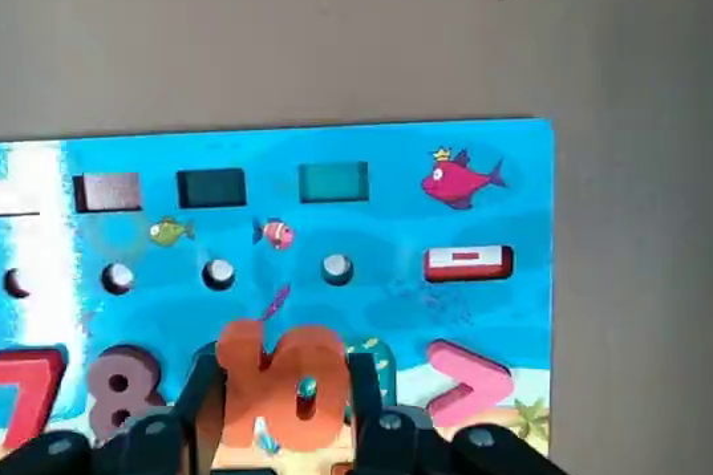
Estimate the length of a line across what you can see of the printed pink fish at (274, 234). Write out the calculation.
Real size ≈ 1.5 cm
Edge pixels: (254, 234), (294, 234)
Size in pixels = 294 - 254 = 40 px
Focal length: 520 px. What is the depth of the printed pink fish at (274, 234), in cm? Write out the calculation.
Depth = focal length × real size / size in pixels = 520 × 1.5 / 40 = 19.5 cm
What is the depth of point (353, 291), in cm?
19.6
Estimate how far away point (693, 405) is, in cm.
20.7
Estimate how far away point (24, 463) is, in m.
0.096
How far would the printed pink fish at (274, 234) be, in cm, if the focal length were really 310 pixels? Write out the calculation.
Depth = focal length × real size / size in pixels = 310 × 1.5 / 40 = 11.6 cm
